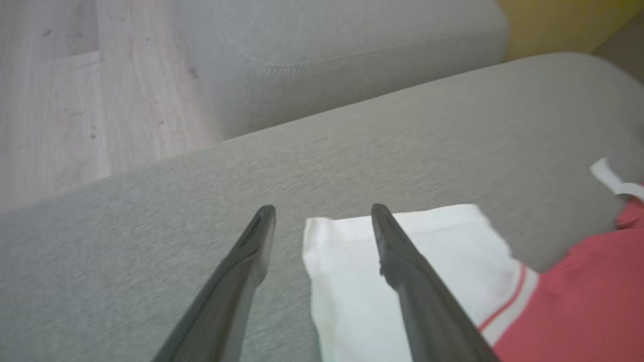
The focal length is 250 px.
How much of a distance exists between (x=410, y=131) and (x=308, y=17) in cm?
22.5

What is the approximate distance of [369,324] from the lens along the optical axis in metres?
0.147

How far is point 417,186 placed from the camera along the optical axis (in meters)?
0.202

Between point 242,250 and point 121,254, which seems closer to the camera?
point 242,250

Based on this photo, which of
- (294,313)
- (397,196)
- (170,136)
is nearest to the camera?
(294,313)

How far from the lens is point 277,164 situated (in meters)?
0.206

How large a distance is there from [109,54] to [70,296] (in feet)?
2.878

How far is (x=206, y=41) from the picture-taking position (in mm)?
341

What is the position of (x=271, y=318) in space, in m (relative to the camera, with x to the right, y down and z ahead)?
(-0.030, 0.076, 0.147)

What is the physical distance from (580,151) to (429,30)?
26.8 centimetres

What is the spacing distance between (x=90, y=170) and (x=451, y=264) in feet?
2.388

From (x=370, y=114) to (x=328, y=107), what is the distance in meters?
0.123

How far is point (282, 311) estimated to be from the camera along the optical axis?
0.149 meters

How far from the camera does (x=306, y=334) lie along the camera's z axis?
0.473ft

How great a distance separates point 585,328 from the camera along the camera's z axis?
14.7cm

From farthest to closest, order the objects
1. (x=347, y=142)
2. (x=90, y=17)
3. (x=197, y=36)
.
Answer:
(x=90, y=17)
(x=197, y=36)
(x=347, y=142)

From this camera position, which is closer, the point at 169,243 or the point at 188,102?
the point at 169,243

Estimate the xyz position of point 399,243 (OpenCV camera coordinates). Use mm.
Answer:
(26, 17, 82)

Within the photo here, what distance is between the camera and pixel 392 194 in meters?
0.197

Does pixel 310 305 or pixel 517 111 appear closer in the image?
pixel 310 305

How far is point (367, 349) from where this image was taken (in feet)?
0.466

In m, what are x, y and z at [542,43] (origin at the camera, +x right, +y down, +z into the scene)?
(0.447, -0.300, 0.471)

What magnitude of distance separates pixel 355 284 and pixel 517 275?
11.9 centimetres
